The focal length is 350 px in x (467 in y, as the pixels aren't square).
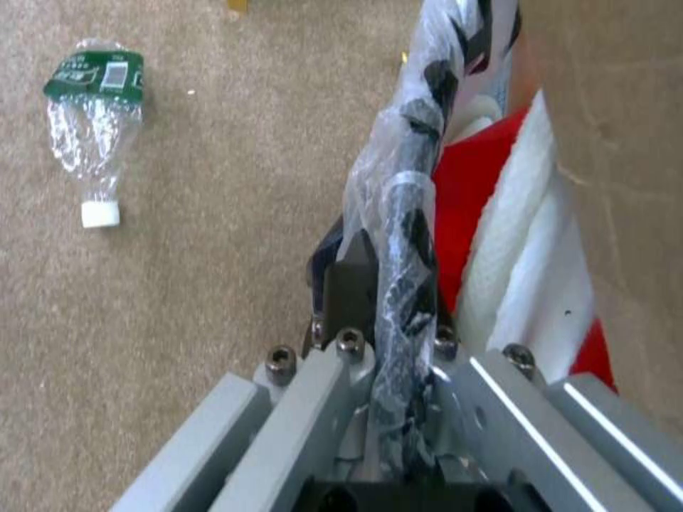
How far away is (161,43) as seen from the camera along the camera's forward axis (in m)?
0.425

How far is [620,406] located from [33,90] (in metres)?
0.528

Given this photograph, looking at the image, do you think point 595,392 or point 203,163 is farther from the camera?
point 203,163

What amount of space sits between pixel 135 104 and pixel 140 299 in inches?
6.05

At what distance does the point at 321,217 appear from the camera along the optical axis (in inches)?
16.84

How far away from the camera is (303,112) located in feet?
1.488

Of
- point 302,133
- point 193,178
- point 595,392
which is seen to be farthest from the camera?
point 302,133

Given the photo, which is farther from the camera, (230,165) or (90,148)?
(230,165)

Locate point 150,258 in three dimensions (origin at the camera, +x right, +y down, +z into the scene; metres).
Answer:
(-0.204, 0.001, 0.371)

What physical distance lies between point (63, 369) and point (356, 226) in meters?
0.346

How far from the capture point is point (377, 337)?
0.107m

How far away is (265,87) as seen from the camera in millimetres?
447

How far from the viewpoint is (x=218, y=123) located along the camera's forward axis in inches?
16.60

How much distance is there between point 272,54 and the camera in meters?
0.460

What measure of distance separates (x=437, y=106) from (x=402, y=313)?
6.2 centimetres

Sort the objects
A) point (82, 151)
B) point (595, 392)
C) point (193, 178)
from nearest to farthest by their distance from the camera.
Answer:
point (595, 392) < point (82, 151) < point (193, 178)

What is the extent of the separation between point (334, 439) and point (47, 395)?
369 millimetres

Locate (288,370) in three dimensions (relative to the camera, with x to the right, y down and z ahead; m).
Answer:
(-0.014, 0.024, 0.096)

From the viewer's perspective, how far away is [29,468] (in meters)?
0.309

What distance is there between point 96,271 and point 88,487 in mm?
155

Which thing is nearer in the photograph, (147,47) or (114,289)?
(114,289)

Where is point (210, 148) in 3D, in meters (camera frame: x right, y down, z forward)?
(-0.155, -0.098, 0.413)

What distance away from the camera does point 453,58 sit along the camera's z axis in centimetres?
13.5
